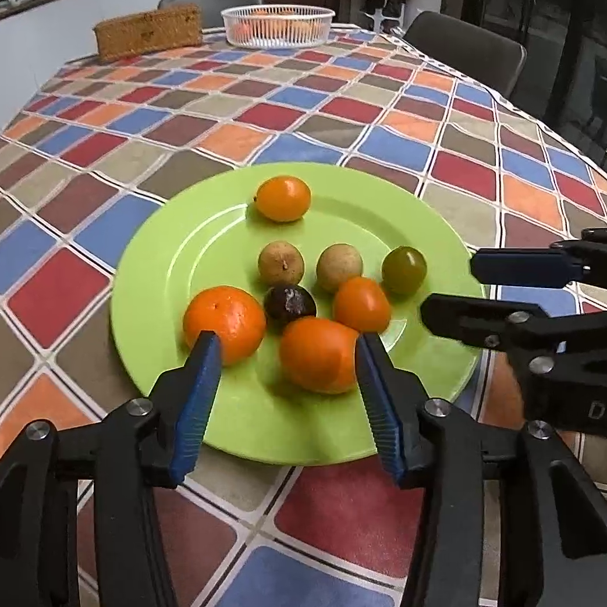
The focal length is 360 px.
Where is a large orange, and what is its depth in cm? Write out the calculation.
Location: (226, 309)
Edges: (189, 304), (260, 341)
Size in the image = sqrt((260 - 189)**2 + (341 - 304)**2) = 80 px
Actual size ~ 3.8 cm
Depth = focal length * actual size / size in the image = 360 * 3.8 / 80 = 17.1 cm
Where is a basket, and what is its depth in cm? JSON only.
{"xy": [264, 25], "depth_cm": 65.2}
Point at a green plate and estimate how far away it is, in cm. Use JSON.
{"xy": [206, 238], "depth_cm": 23.5}
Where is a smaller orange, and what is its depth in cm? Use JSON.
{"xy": [361, 306], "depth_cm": 17.2}
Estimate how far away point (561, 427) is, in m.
0.064
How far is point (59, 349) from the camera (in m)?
0.178
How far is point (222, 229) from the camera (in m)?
0.242
